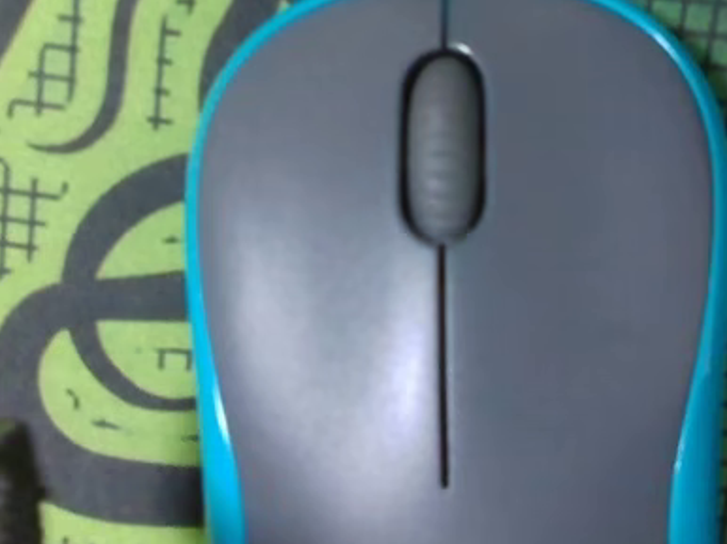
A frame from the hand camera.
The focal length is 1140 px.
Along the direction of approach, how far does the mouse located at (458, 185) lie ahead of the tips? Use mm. Close to 8 mm.
